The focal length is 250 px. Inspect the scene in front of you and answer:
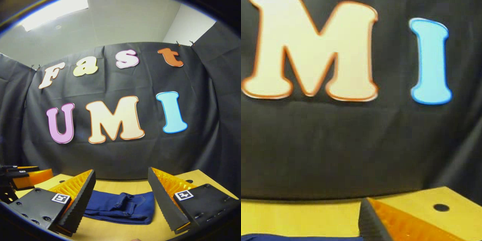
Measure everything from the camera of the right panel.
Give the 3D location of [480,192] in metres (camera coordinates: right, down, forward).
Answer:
(0.529, 0.349, 0.936)

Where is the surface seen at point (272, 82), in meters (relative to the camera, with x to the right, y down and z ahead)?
(-0.201, -0.097, 0.525)

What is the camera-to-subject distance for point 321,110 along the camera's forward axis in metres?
0.60

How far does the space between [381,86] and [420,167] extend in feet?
1.16

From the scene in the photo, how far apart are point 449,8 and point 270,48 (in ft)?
2.15

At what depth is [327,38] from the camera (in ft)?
1.87

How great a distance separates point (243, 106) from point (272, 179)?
0.23 m

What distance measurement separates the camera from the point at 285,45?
0.53 meters

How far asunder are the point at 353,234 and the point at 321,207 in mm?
140

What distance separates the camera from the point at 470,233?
589 mm

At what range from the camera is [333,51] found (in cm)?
58.2

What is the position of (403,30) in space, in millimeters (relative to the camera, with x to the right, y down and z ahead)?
(134, -294, 678)

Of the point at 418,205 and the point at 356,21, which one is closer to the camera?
the point at 356,21

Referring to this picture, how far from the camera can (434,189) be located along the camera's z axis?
87.6 cm

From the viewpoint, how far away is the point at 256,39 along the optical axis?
0.49m

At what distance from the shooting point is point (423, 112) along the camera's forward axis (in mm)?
760

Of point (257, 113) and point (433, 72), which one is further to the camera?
point (433, 72)

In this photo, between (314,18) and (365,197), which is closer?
(314,18)

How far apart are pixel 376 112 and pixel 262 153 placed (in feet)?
1.07

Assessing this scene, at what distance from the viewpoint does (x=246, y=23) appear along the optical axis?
18.62 inches

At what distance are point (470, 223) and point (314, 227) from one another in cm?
46.6
